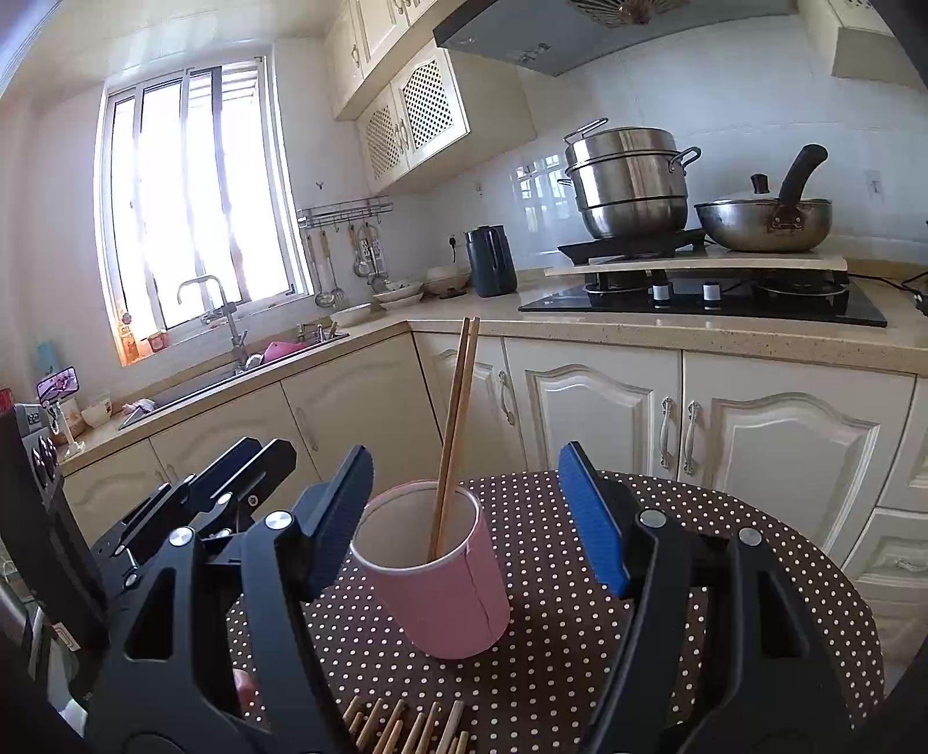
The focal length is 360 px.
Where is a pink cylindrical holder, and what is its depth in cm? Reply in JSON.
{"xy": [449, 603], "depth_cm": 16.7}
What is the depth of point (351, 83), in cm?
115.5
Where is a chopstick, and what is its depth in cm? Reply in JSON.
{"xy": [456, 425], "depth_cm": 22.8}
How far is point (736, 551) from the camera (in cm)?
5.6
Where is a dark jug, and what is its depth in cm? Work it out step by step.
Location: (488, 247)
Endpoints: (470, 264), (511, 256)
Apparent span = √((511 - 470)² + (264 - 256)²) = 42 px
Real span ≈ 13.8 cm
Distance = focal length · real span / apparent span = 360 · 13.8 / 42 = 118.3 cm
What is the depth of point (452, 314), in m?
1.00
